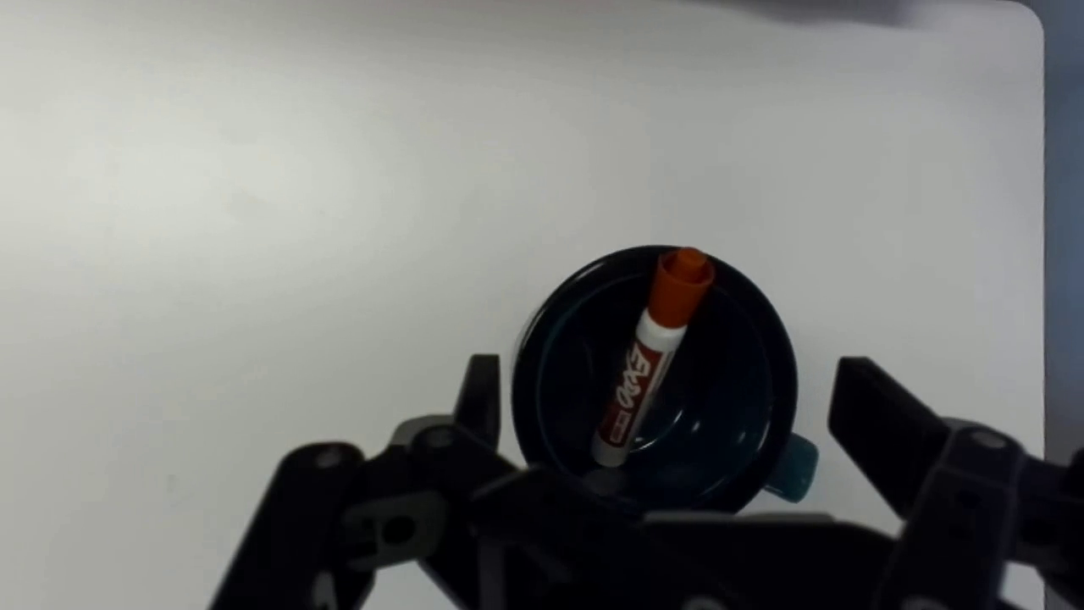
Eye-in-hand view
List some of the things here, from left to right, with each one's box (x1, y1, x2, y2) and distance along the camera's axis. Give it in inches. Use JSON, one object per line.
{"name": "dark teal mug", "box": [512, 246, 818, 513], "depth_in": 10.1}
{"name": "orange Expo marker", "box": [591, 247, 715, 467], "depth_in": 8.0}

